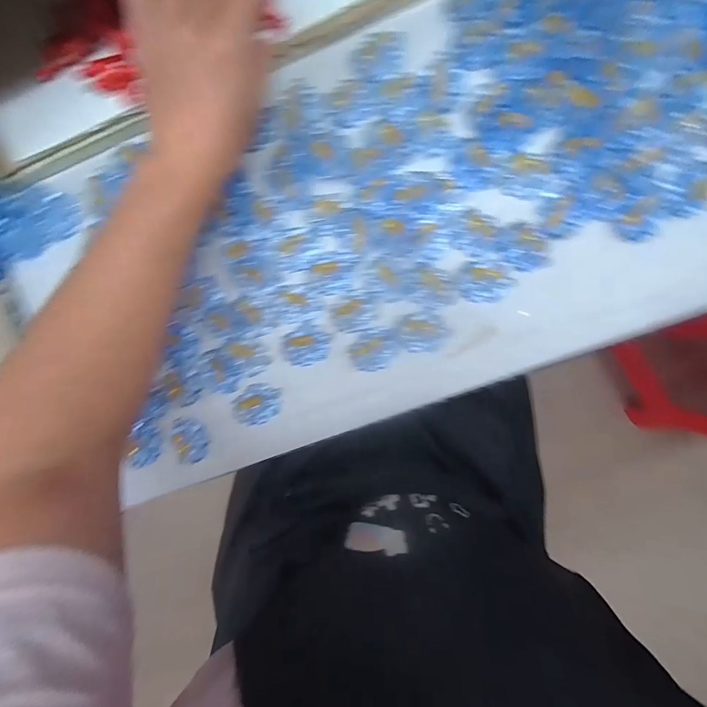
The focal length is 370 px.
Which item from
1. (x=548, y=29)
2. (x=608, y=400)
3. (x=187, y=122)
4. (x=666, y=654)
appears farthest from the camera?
(x=608, y=400)

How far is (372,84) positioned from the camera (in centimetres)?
26.6

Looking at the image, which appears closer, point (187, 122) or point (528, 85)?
point (187, 122)

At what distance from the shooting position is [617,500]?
3.047ft

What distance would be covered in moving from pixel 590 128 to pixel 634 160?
3.8 cm

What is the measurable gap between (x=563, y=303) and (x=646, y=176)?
0.099 metres

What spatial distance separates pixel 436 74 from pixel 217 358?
0.264 metres

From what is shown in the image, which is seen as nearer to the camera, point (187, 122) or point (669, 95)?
point (187, 122)

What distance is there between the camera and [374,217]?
0.887 feet

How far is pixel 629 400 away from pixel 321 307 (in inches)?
38.23

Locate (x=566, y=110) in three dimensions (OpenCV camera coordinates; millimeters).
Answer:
(143, -164, 246)

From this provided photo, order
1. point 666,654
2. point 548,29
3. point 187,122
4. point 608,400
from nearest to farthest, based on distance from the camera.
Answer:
point 187,122
point 548,29
point 666,654
point 608,400

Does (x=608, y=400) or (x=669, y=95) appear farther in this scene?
(x=608, y=400)

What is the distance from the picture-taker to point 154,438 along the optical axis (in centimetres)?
31.2

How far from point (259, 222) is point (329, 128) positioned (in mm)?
86

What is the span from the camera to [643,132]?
249mm

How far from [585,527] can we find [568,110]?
2.187ft

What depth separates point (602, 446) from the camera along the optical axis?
0.963 meters

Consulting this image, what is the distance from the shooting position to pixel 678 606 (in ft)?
1.671

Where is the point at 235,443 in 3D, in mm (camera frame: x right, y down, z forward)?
(-97, 74, 301)

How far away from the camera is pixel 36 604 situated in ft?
0.502

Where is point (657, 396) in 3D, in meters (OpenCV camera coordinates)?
(0.721, 0.102, 0.866)

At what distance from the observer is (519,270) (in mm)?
269
